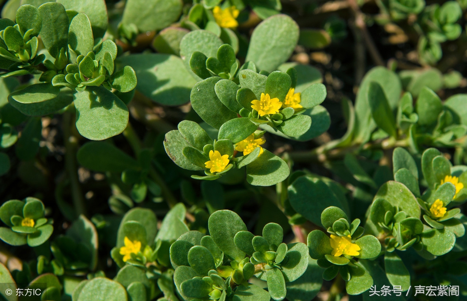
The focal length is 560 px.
(1) Calculate the distance from the yellow flower at (266, 105) to the spot at pixel (402, 224). Give it in centimeters.
Solution: Looks like 5.0 cm.
(2) Tell me how far it is between the plant rosette at (225, 152) and the spot at pixel (24, 46). Give it in centimeters.
Solution: Just about 6.1 cm.
(3) Along the viewing direction, how far away is the plant rosette at (225, 152), in centimeters?
Solution: It's roughly 14.7 cm from the lens.
(4) The spot at pixel (24, 46) — depth, in centimeters?
Solution: Close to 15.0 cm.
(5) the depth at the yellow flower at (266, 105), in centimeters?
Solution: 14.9 cm.
(6) Length of the straight line joining the spot at pixel (227, 21) and the spot at pixel (150, 24), in centimeters?
Solution: Looks like 2.6 cm.
(7) What distance separates the spot at pixel (402, 224) from the camera, in centimeters?
Solution: Roughly 15.4 cm from the viewpoint.
(8) What's the range from the camera to the spot at pixel (227, 21), in centimeters?
Solution: Maybe 19.0 cm.
